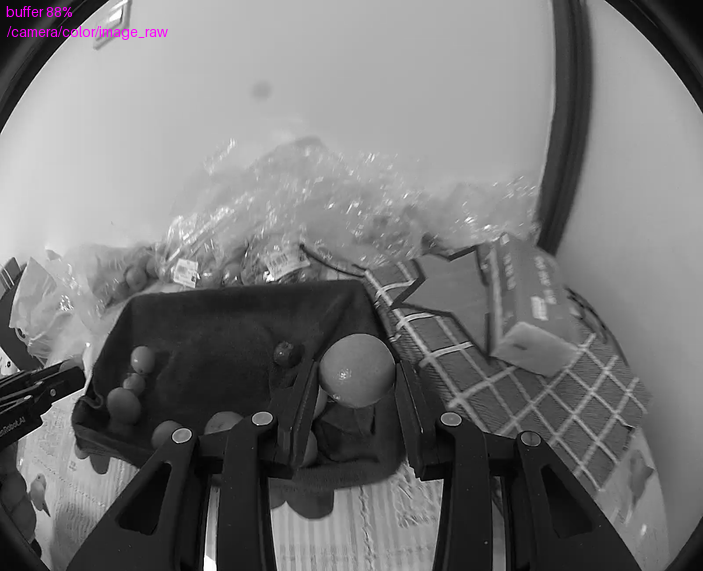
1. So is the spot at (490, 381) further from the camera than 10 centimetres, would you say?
Yep.
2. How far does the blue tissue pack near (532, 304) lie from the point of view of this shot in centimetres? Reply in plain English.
The distance from the camera to the blue tissue pack near (532, 304) is 20.6 centimetres.
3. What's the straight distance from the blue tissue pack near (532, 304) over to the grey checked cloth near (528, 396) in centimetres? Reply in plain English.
A straight line from the blue tissue pack near (532, 304) to the grey checked cloth near (528, 396) would be 8.6 centimetres long.
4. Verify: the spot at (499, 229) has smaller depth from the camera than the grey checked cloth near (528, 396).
Nope.
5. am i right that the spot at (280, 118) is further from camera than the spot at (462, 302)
Yep.
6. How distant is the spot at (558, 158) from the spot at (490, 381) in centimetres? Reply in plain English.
Between the spot at (490, 381) and the spot at (558, 158), the distance is 43.6 centimetres.
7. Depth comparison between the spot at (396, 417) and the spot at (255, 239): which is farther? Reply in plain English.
Measured from the camera, the farther of the spot at (396, 417) and the spot at (255, 239) is the spot at (255, 239).
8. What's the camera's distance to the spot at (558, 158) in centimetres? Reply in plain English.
From the viewpoint of this photo, the spot at (558, 158) is 34.0 centimetres away.
